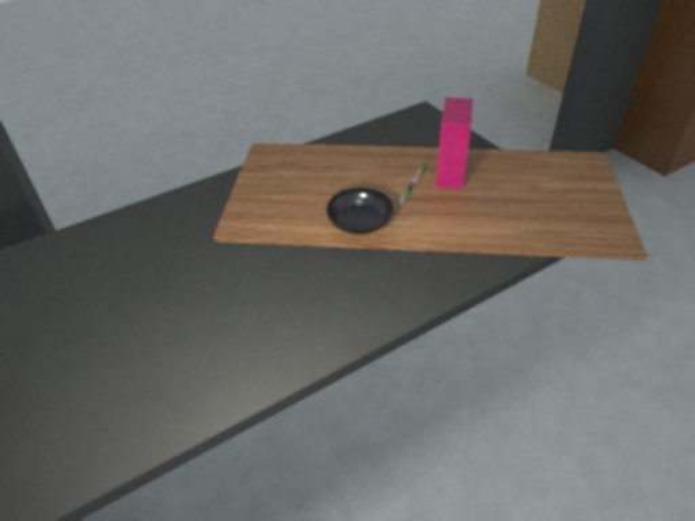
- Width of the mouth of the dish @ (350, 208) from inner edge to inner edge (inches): 4.3
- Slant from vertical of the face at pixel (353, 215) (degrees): 90
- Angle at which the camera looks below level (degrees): 43
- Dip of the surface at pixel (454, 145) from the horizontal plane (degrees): 90
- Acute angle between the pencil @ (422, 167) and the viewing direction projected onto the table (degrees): 26
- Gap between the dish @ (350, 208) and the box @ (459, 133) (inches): 4.1
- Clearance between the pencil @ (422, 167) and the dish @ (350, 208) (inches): 1.0
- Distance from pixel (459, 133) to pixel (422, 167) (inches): 4.9
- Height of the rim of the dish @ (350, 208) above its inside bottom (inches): 0.9
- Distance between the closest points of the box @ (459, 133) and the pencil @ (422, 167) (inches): 0.9
